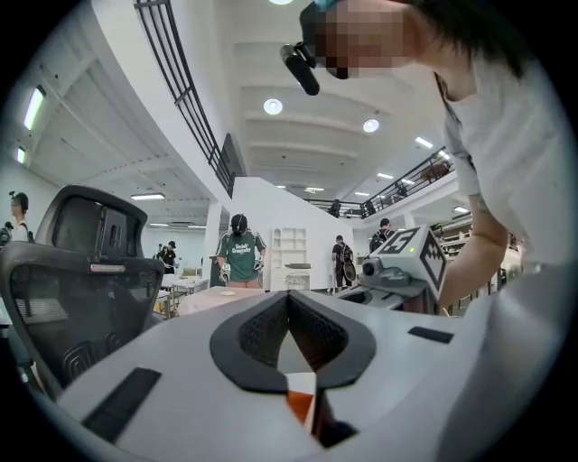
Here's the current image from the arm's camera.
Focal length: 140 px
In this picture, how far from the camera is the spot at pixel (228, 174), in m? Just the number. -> 3.79
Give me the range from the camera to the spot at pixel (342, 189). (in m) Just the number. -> 6.50
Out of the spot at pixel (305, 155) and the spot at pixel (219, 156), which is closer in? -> spot at pixel (219, 156)
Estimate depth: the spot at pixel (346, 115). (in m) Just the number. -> 3.39
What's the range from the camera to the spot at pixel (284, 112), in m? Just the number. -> 3.46
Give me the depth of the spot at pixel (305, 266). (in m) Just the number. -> 3.45
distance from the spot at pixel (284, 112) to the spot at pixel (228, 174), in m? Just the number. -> 2.63
